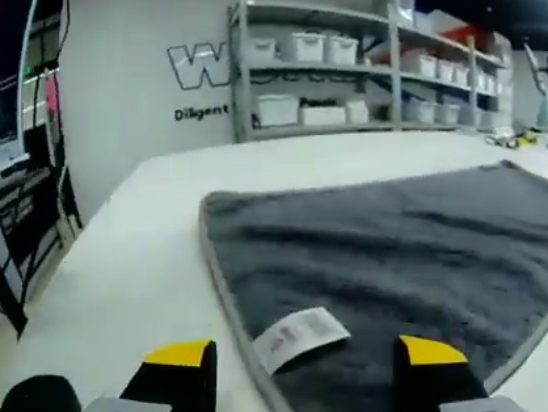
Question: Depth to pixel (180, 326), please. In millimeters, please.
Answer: 171

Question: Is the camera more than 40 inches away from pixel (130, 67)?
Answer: Yep

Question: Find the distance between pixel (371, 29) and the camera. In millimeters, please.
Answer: 2488

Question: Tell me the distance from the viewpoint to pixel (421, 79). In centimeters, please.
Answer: 252.5

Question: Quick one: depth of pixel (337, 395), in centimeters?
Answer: 10.8

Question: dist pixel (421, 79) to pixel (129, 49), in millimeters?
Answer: 3005

